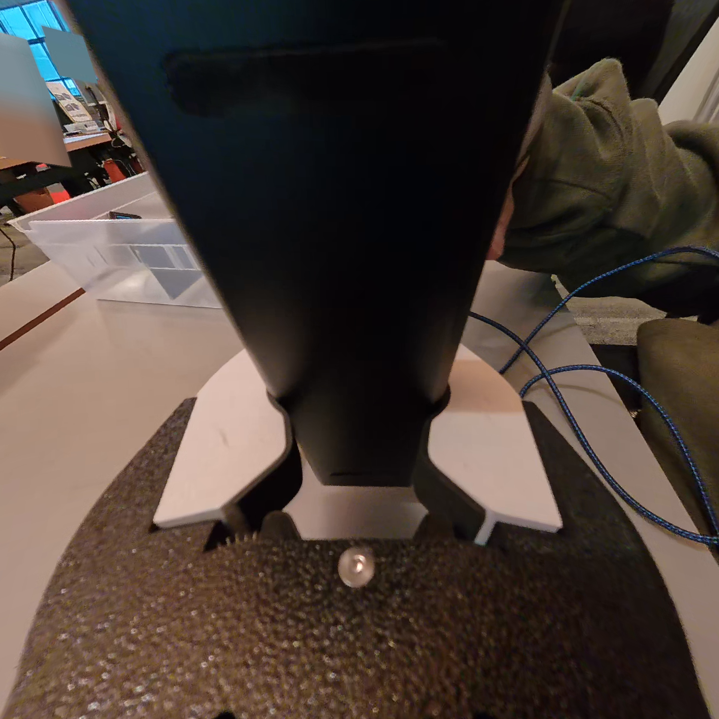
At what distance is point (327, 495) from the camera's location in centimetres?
17.6

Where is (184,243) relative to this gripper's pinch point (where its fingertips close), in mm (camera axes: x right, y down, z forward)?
(-161, -97, 135)

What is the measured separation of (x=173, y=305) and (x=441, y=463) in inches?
15.19

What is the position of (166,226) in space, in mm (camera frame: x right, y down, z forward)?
(-171, -118, 267)

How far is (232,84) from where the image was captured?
0.036 meters

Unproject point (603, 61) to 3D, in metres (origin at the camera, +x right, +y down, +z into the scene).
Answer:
(0.144, -0.175, 0.178)

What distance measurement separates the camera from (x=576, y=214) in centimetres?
19.4

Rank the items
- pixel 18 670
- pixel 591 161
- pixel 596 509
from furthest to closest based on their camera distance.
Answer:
1. pixel 591 161
2. pixel 18 670
3. pixel 596 509

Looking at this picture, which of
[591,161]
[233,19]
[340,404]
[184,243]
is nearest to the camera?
[233,19]

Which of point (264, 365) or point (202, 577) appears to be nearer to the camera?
point (202, 577)

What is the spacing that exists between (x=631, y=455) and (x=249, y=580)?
0.707ft

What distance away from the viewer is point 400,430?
92mm

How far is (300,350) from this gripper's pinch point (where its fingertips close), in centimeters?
7.6

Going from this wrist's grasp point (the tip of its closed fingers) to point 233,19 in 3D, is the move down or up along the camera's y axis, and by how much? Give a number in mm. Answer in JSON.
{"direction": "up", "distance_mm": 26}

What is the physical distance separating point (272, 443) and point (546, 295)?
31.2 centimetres

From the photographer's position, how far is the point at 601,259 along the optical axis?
0.234 metres

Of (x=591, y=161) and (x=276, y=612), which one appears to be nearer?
(x=276, y=612)

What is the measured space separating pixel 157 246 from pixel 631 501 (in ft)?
1.319

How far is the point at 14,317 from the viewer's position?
1.248 ft

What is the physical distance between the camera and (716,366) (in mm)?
185

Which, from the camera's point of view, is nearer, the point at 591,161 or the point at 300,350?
the point at 300,350

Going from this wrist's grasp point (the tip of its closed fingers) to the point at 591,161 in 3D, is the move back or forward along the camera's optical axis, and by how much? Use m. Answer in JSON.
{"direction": "forward", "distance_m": 0.037}

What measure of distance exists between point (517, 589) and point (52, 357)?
43.0cm

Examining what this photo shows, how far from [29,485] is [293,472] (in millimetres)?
250

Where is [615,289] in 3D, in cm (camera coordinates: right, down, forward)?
(22.1, -6.1, 26.1)

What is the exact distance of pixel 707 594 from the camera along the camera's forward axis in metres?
0.128

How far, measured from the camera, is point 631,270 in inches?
9.46
